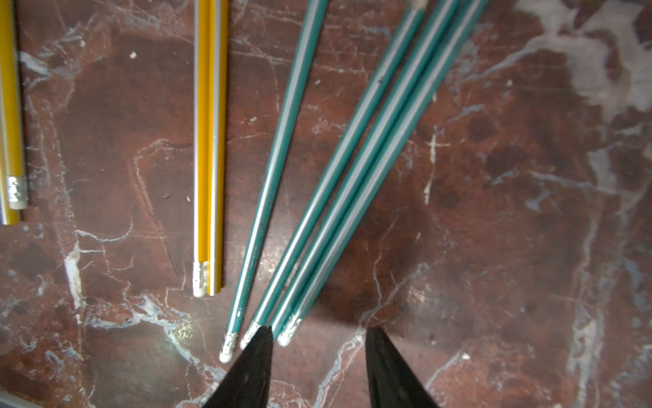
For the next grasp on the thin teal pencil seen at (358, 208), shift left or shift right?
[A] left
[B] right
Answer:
[B] right
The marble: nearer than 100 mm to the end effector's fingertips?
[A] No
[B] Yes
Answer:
[B] Yes
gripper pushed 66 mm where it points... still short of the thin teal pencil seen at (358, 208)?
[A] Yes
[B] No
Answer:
[B] No
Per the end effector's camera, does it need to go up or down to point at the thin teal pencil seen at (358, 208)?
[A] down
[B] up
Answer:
[B] up
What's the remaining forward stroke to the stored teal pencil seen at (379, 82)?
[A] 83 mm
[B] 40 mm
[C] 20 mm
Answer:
[B] 40 mm
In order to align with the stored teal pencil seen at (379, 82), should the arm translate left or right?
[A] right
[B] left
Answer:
[A] right
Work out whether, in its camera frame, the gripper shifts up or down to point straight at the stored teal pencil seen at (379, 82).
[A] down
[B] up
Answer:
[B] up
